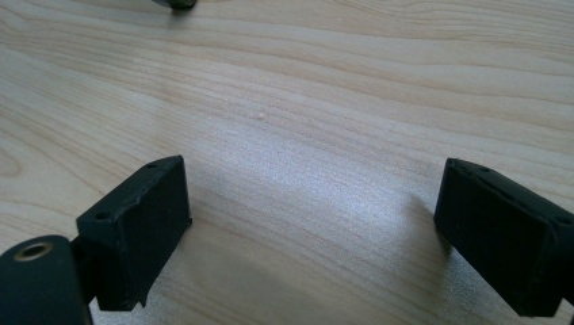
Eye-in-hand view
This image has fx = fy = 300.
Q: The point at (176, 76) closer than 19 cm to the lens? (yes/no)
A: Yes
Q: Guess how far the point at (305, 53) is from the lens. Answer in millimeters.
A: Depth: 134 mm.
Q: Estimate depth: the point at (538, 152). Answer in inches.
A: It's about 4.4 in away.
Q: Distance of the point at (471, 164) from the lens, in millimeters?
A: About 82 mm from the camera.
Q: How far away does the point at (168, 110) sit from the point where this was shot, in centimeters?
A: That's 12.0 cm.
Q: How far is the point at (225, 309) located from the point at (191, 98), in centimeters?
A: Around 8.2 cm, point to point.
